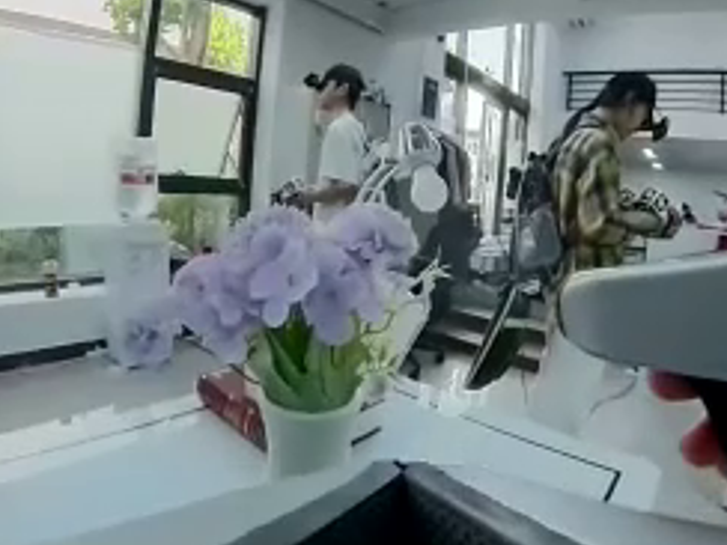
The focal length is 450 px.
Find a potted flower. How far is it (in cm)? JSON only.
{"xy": [293, 299], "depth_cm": 21.2}
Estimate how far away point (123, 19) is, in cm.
256.6
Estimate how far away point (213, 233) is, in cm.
340.5
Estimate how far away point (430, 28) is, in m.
3.808
